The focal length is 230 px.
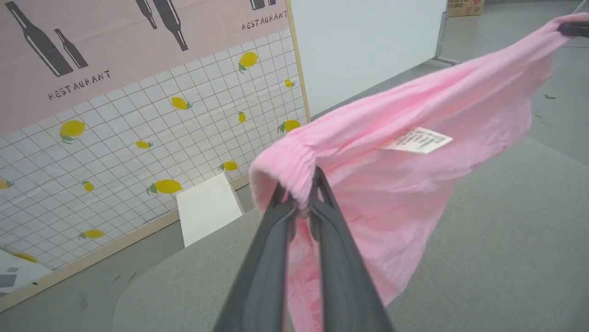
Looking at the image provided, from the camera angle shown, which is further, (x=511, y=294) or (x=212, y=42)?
(x=212, y=42)

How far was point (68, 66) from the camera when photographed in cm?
57.4

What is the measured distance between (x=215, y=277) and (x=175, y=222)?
0.699 meters

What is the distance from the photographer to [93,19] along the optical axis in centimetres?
55.1

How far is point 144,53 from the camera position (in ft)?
2.119

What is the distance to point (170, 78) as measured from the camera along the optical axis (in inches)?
28.16

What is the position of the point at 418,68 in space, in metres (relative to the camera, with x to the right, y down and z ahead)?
(0.885, -0.635, 1.589)

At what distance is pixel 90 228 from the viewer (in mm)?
845

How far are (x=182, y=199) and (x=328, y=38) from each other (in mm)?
1014

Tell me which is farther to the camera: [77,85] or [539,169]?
[77,85]

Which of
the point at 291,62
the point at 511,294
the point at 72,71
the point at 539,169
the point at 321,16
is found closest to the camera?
the point at 511,294

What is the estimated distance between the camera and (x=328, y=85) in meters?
1.265

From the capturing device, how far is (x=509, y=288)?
34.9 centimetres

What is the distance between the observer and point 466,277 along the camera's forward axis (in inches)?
14.58

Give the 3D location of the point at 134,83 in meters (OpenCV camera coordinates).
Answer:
(-0.487, -0.226, 0.674)

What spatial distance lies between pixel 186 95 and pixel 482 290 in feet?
2.966

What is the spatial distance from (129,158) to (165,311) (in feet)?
1.867

